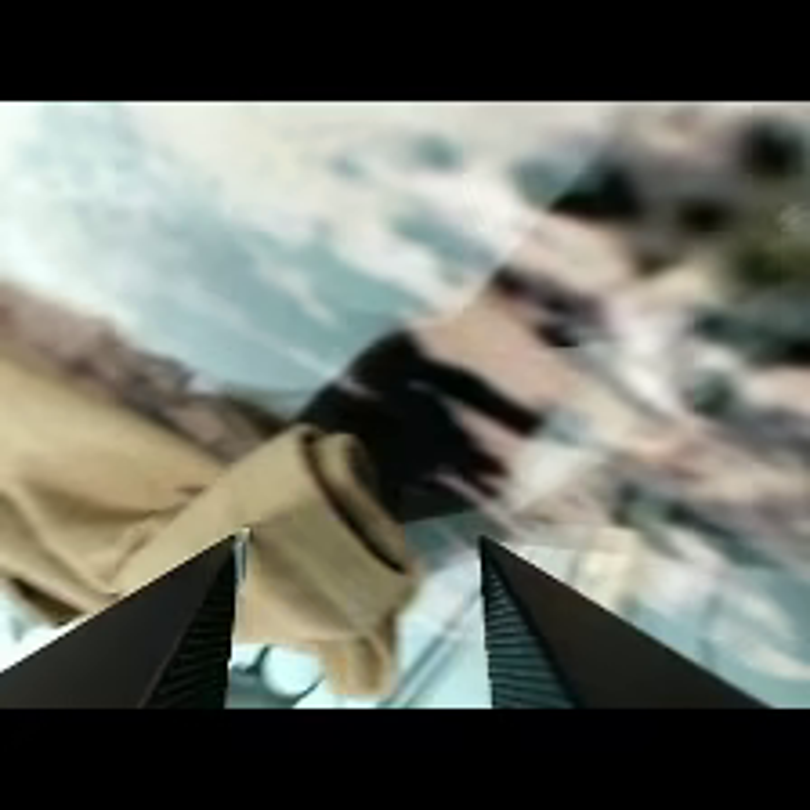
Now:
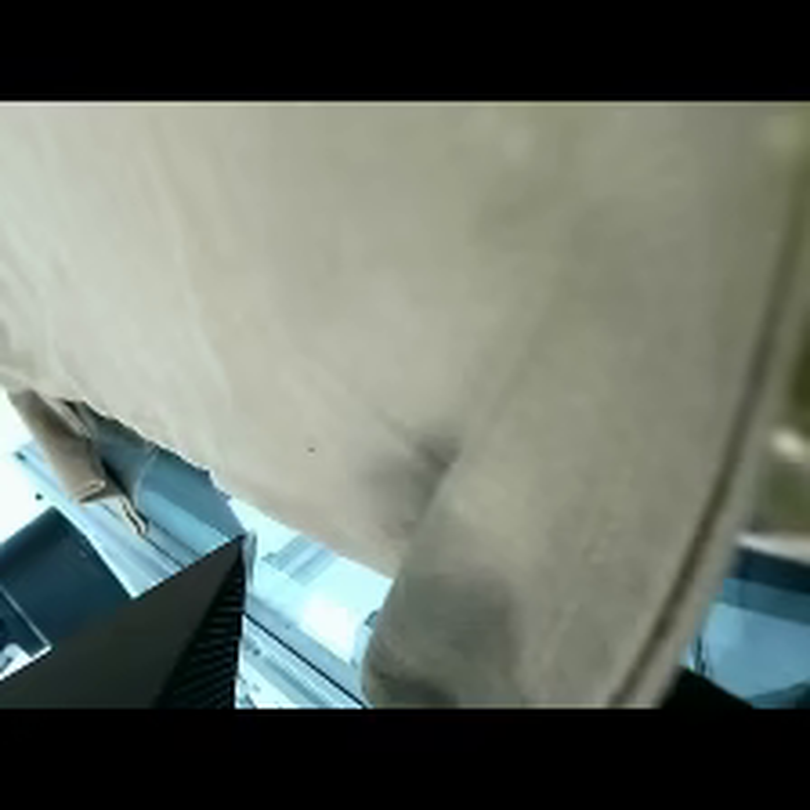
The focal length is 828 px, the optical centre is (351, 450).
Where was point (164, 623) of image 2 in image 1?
on the gripper
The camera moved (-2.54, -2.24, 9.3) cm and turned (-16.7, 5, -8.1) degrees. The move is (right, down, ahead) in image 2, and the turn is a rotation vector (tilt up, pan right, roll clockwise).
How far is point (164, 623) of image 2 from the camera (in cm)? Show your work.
In image 1: it moves with the camera, so can't triangulate
Estimated depth: about 14.9 cm
